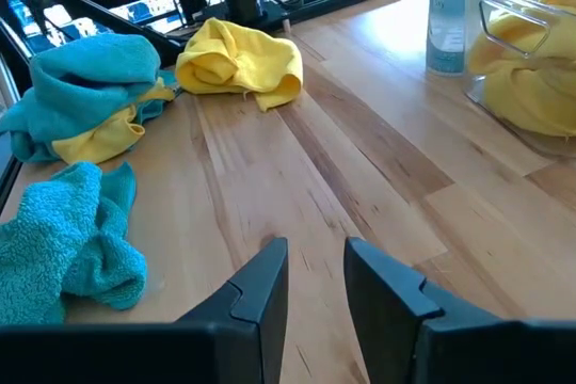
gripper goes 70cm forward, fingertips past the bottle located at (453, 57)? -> Yes.
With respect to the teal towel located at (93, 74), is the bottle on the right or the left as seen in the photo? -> Right.
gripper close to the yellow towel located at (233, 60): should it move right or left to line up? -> Left.
